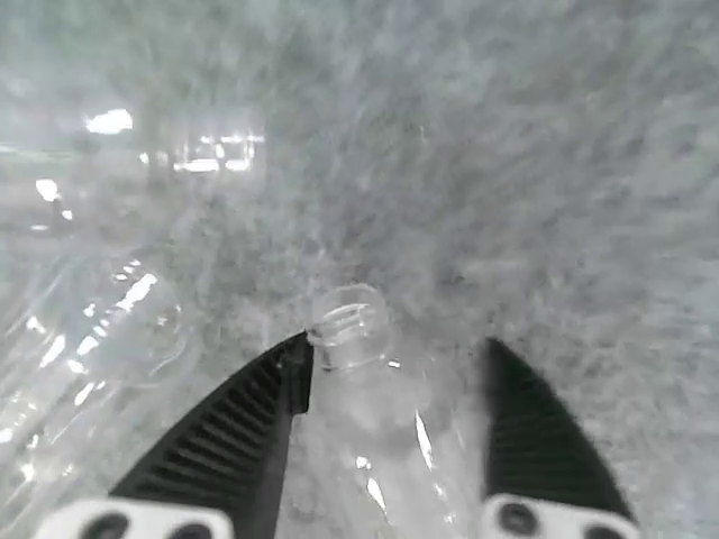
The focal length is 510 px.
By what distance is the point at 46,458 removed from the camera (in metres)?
0.17

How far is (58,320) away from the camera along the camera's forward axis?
14.6cm

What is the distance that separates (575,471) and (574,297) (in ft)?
0.20

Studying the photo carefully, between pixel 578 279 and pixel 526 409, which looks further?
pixel 578 279

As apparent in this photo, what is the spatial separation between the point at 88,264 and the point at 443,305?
98 mm

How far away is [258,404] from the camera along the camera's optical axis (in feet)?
0.34

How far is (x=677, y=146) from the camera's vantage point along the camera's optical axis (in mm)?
121

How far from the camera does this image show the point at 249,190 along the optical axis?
0.13 metres

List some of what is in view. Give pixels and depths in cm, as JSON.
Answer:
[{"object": "bottle", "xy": [351, 326], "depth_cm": 14.1}]

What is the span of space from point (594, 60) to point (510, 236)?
0.04m

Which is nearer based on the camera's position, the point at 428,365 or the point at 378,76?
the point at 378,76

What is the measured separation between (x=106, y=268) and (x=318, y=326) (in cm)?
6.0

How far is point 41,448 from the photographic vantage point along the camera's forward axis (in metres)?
0.17

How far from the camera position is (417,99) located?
119mm

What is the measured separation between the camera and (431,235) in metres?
0.13

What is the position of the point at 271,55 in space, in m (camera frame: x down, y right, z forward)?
(-0.049, -0.023, 0.116)

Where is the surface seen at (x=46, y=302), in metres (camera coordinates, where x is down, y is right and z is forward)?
(0.009, -0.091, 0.144)

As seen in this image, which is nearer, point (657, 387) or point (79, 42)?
point (79, 42)
